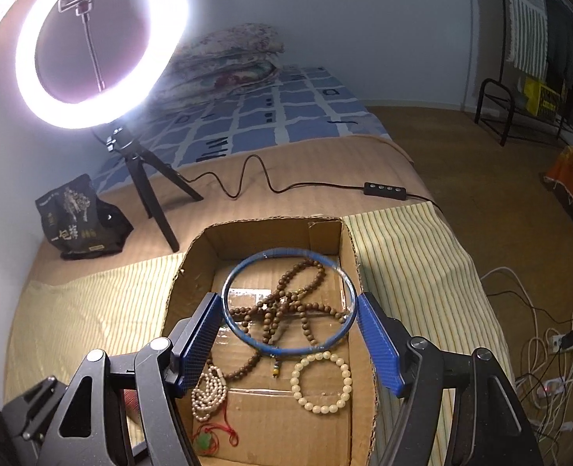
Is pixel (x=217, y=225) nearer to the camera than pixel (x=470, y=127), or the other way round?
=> Pixel (x=217, y=225).
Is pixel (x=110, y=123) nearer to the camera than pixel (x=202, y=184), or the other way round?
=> Pixel (x=110, y=123).
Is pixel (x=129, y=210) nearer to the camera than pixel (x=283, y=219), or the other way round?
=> Pixel (x=283, y=219).
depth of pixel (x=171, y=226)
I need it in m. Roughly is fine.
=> About 0.38 meters.
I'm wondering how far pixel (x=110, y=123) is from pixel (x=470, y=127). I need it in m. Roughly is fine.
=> About 1.78 meters.
